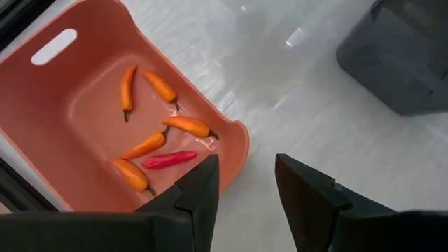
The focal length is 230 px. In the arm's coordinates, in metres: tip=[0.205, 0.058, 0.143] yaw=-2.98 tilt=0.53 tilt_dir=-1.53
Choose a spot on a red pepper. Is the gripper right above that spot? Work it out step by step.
Red pepper: pixel (157, 162)
Going straight down, the gripper lands at: (232, 168)
Offset right in the picture: about -0.075 m
Offset up in the picture: about 0.006 m
Picture right, in the arm's axes = (cos(yaw), sin(yaw)) = (cos(-2.98), sin(-2.98)) = (-0.987, -0.161)
Picture up, in the arm's axes = (-sin(yaw), cos(yaw)) = (0.161, -0.987)
Move = offset right * picture right + offset up * picture up = -0.075 * (-0.987, -0.161) + 0.006 * (0.161, -0.987) = (0.075, 0.006) m
Goal = tip + move = (0.205, 0.058) + (0.075, 0.006) = (0.280, 0.064) m
Distance to move = sqrt(0.075^2 + 0.006^2) = 0.075 m
Lined up (within 0.02 m)? 0.075 >= 0.02, so no
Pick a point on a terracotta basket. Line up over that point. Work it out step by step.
Terracotta basket: pixel (64, 128)
Going straight down, the gripper lands at: (232, 168)
Offset right in the picture: about -0.180 m
Offset up in the picture: about 0.042 m
Picture right, in the arm's axes = (cos(yaw), sin(yaw)) = (cos(-2.98), sin(-2.98)) = (-0.987, -0.161)
Picture up, in the arm's axes = (-sin(yaw), cos(yaw)) = (0.161, -0.987)
Move = offset right * picture right + offset up * picture up = -0.180 * (-0.987, -0.161) + 0.042 * (0.161, -0.987) = (0.184, -0.012) m
Goal = tip + move = (0.205, 0.058) + (0.184, -0.012) = (0.389, 0.046) m
Distance to move = sqrt(0.184^2 + (-0.012)^2) = 0.184 m
Lined up before moving (within 0.02 m)? 0.184 >= 0.02, so no
